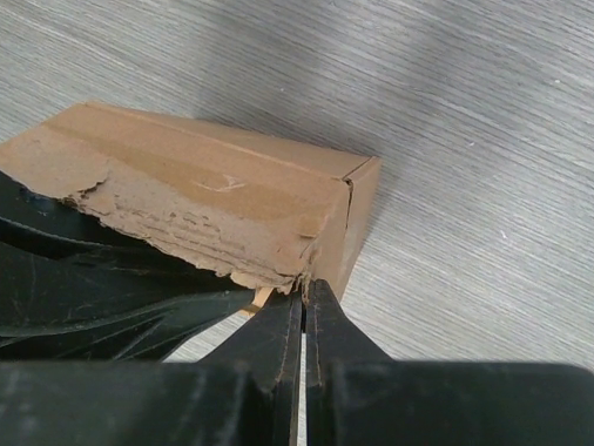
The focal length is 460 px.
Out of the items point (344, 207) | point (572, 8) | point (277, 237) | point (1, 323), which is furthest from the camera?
point (572, 8)

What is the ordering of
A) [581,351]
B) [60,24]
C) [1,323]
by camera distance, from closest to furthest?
[1,323], [581,351], [60,24]

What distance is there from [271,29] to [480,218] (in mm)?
153

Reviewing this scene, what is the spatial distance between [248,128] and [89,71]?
105 millimetres

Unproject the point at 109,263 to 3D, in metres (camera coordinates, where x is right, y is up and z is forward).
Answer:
(-0.050, -0.011, 0.125)

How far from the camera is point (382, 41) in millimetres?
238

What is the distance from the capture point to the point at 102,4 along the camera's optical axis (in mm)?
269

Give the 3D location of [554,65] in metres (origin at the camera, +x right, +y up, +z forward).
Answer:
(0.127, 0.078, 0.221)

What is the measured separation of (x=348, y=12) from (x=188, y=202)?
0.516 ft

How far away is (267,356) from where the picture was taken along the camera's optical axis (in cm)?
8.2

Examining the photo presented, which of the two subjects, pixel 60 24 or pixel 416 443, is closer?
pixel 416 443

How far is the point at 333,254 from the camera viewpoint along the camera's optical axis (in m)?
0.161

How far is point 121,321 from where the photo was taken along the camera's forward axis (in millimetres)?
127

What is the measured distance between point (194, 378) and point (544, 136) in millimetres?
243

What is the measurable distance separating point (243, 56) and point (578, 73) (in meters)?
0.172

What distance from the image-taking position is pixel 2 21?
0.938ft

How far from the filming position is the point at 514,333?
256 millimetres

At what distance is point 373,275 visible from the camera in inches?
10.57

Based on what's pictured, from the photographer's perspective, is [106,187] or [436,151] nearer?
[106,187]

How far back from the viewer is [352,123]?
251 millimetres

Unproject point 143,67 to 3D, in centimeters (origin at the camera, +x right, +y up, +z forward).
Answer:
(-8.9, 9.1, 27.2)

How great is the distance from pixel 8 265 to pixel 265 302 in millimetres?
56

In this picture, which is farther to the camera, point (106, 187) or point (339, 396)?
point (106, 187)
